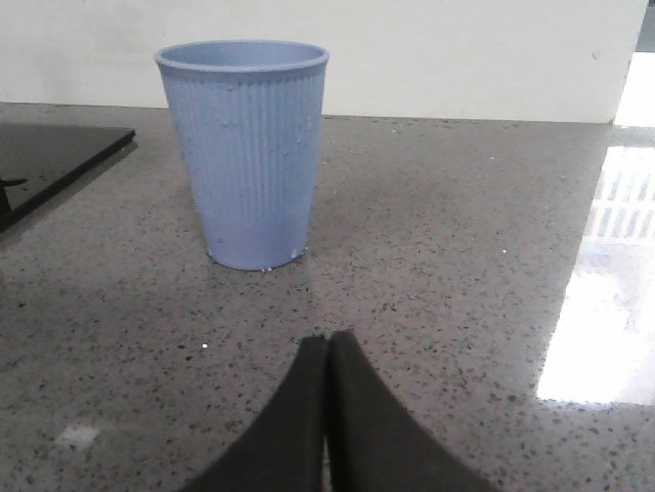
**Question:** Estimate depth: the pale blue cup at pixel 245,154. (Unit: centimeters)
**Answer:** Approximately 23.2 centimeters.

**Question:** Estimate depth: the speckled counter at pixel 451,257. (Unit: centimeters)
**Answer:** Approximately 28.7 centimeters.

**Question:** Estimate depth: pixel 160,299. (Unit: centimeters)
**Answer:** Approximately 24.8 centimeters.

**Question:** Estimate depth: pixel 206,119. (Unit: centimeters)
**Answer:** Approximately 22.4 centimeters.

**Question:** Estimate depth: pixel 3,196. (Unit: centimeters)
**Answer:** Approximately 33.4 centimeters.

